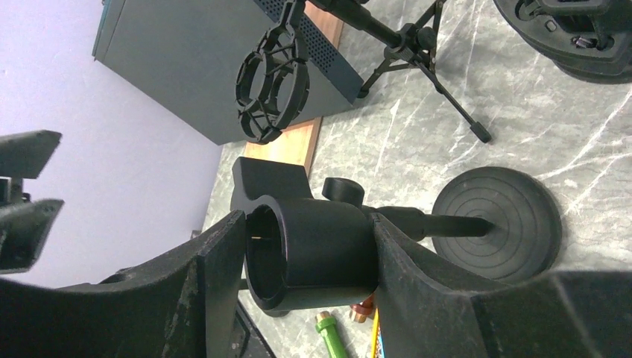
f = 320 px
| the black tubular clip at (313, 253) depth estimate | 11.5 centimeters |
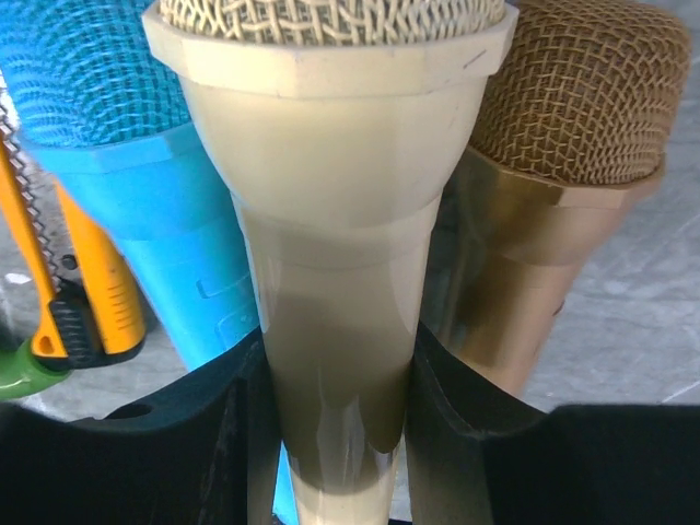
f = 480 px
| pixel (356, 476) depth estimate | 12.4 centimeters |
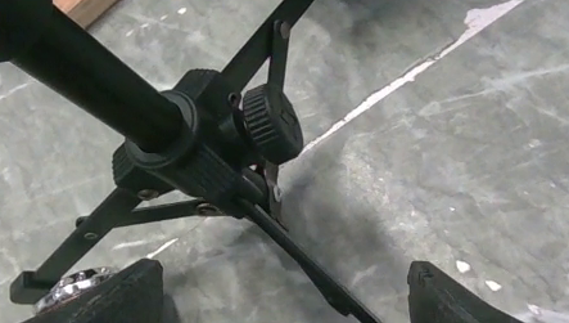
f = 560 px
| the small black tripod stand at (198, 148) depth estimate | 14.7 centimeters |
